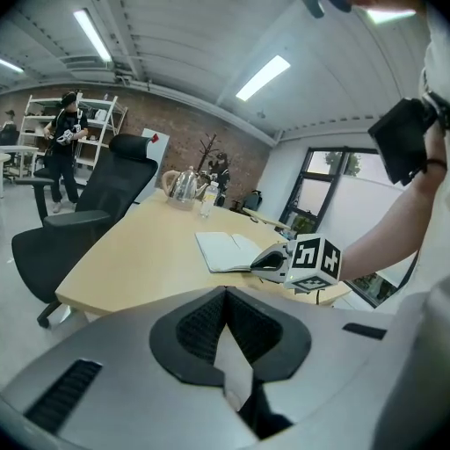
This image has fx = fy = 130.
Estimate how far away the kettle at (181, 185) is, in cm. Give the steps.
Real size ~ 22.8 cm
Edges: (163, 174), (197, 196)
Size in pixels = sqrt((197 - 163)**2 + (196 - 174)**2) = 40 px
Depth = focal length * real size / size in pixels = 130 * 22.8 / 40 = 74.1 cm
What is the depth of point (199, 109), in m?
2.630
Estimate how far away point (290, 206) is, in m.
2.942
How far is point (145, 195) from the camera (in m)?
2.480
